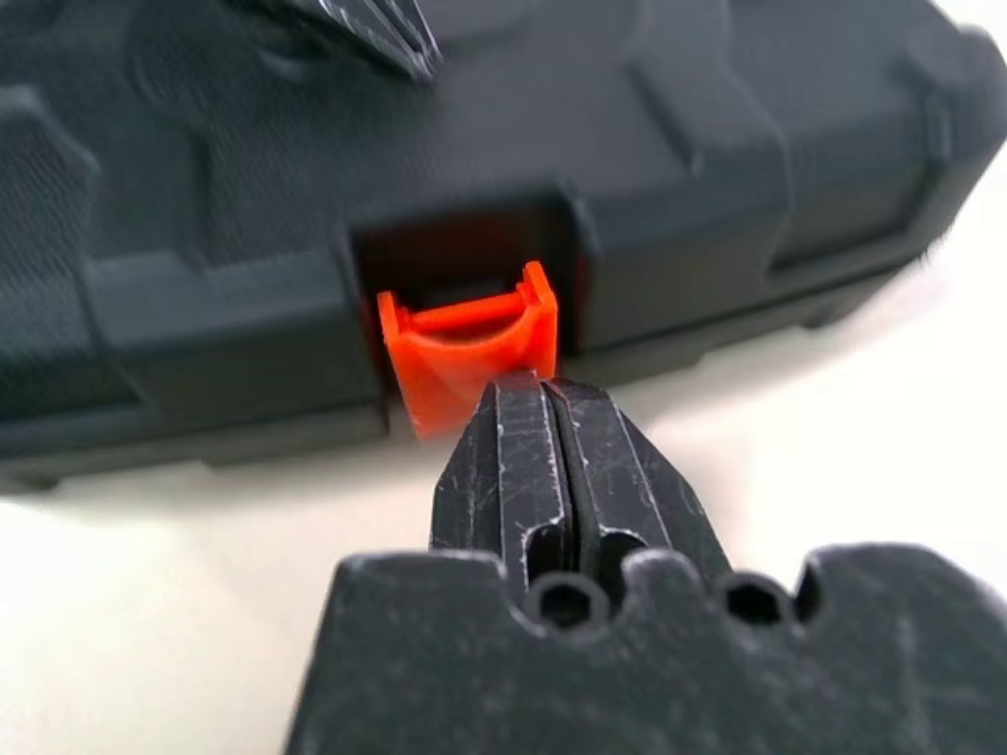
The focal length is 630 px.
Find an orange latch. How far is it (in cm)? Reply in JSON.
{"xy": [469, 338], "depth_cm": 9.5}
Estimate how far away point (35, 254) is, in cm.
9.2
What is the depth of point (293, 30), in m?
0.113
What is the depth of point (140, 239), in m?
0.092
